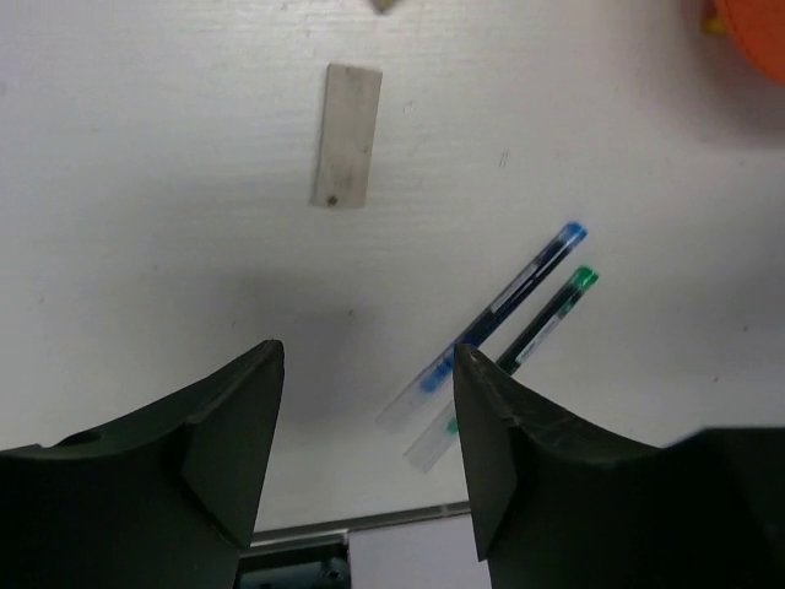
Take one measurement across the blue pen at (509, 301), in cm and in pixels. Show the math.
Physical size ≈ 14.4 cm
Opposite edges: (385, 428), (583, 227)
Size in pixels = sqrt((583 - 385)^2 + (428 - 227)^2) = 282 px
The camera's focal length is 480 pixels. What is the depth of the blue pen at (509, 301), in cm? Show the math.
Distance from the camera = focal length * physical size / size in pixels = 480 * 14.4 / 282 = 24.5 cm
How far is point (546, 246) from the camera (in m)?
0.24
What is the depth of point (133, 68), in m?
0.18
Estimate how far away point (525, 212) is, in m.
0.23
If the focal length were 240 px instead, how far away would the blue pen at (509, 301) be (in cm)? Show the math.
Distance from the camera = focal length * physical size / size in pixels = 240 * 14.4 / 282 = 12.3 cm
